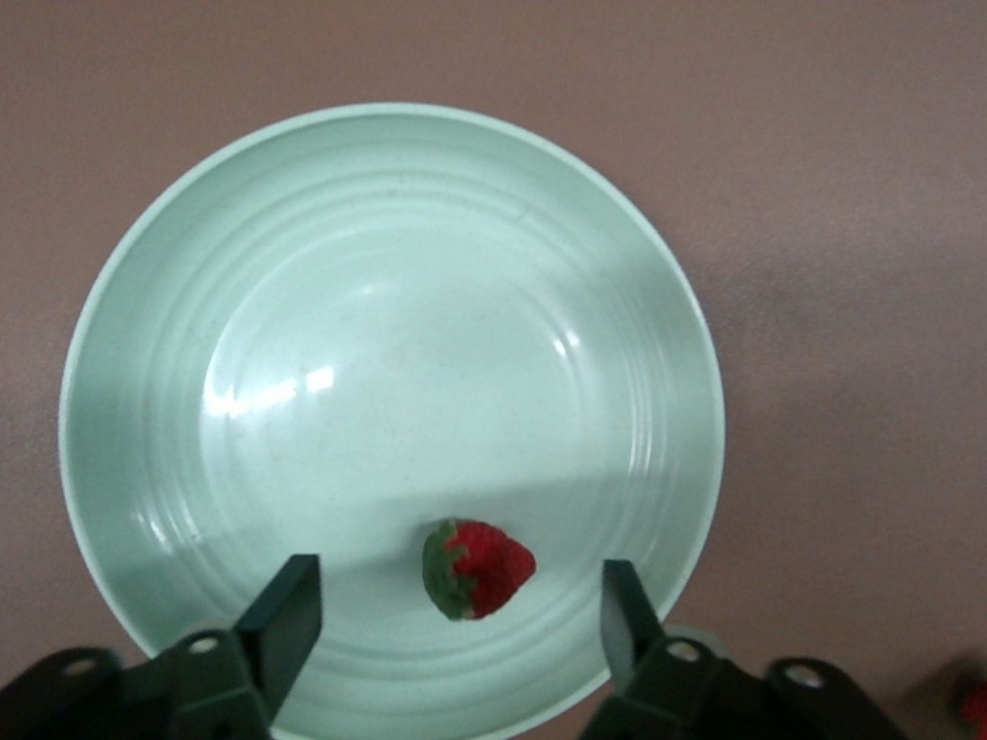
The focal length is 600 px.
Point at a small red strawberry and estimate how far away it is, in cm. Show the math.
Position in the image: (474, 566)
Endpoints: (434, 530), (506, 602)
Size in the image = √((506 − 434)² + (602 − 530)²) = 102 px
True size ≈ 3.1 cm
Distance from the camera = focal length × true size / size in the image = 600 × 3.1 / 102 = 18.2 cm
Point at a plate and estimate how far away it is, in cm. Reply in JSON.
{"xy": [392, 319], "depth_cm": 19.9}
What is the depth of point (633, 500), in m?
0.198
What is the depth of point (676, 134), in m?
0.207
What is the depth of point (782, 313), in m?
0.212
